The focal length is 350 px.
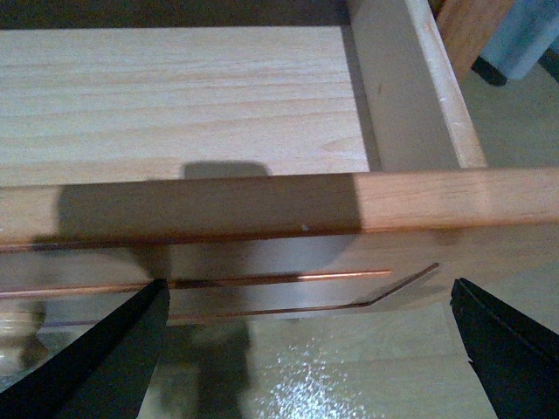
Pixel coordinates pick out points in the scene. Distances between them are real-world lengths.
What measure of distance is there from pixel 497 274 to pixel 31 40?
31.0cm

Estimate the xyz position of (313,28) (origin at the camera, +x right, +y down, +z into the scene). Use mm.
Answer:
(25, -137, 255)

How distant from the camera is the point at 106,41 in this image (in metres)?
0.239

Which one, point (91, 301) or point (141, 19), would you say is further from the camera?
point (141, 19)

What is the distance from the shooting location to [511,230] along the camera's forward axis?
8.7 centimetres

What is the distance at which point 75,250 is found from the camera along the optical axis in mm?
76

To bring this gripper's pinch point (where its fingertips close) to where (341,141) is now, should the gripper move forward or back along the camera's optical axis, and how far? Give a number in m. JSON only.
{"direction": "forward", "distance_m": 0.110}

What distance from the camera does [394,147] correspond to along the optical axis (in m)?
0.185

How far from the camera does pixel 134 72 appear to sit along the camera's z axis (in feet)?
0.747

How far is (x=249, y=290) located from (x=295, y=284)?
16mm

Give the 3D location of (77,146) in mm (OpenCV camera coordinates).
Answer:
(-118, -40, 202)

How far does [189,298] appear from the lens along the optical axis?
122 mm

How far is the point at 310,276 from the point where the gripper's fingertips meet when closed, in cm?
1.3

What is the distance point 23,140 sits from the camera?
202 mm

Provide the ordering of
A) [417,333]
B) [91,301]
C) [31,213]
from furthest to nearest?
1. [417,333]
2. [91,301]
3. [31,213]

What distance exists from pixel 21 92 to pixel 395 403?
0.486m

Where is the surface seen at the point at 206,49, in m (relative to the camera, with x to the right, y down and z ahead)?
(-0.051, -0.114, 0.240)

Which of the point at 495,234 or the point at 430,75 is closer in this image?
the point at 495,234

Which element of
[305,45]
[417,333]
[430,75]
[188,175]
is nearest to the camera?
[430,75]

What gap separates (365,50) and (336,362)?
0.374m

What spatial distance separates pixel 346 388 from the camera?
1.427ft

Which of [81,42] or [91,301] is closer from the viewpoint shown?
[91,301]

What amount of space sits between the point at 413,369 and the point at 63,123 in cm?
46.2

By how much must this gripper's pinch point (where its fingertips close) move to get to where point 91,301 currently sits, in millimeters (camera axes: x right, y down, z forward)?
(-71, 7, 16)

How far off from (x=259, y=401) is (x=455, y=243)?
1.339 feet

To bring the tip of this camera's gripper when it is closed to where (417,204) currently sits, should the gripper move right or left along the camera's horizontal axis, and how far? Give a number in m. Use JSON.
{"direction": "right", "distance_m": 0.024}

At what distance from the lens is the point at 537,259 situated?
116mm
